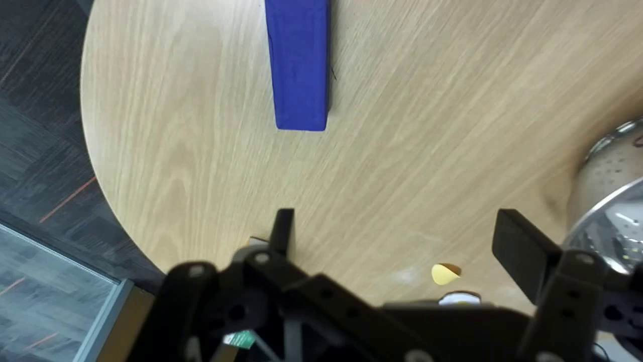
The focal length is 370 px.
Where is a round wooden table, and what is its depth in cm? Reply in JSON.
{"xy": [176, 126], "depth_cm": 40.3}
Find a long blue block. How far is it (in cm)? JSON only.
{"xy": [301, 66], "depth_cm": 32.7}
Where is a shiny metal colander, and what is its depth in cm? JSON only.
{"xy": [615, 196], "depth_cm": 30.8}
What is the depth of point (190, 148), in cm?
42.5
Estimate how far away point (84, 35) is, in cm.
111.1
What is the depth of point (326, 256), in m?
0.56
